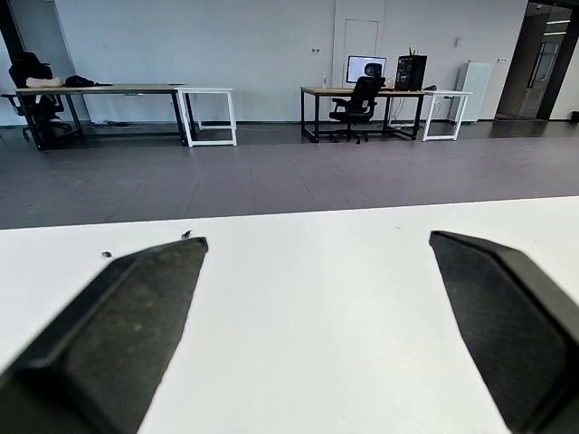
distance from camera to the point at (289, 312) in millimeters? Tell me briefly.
285 mm.
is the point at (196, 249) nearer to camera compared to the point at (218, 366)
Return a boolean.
True
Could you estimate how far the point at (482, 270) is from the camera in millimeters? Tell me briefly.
Somewhere near 70 mm.
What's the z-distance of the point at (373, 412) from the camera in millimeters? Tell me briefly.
About 202 mm.
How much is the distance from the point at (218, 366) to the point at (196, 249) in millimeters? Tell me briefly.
Just about 181 mm.
